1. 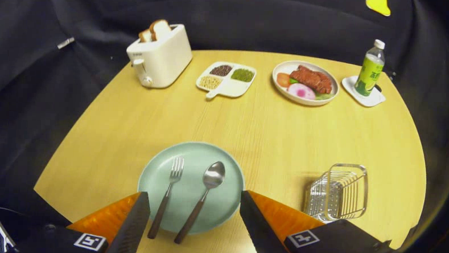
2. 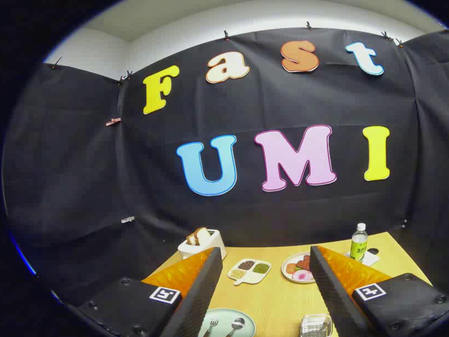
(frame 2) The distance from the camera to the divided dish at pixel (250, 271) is 62 centimetres.
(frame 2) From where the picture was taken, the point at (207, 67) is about 84 centimetres away.
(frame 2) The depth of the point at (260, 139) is 79 centimetres.
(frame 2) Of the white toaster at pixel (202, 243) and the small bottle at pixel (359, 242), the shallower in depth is the small bottle.
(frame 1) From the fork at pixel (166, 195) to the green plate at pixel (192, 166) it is 8 centimetres.
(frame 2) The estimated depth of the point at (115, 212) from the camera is 97 centimetres.
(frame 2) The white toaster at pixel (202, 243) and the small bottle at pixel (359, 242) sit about 61 centimetres from each other.
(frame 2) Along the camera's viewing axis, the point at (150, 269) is 98 centimetres out.
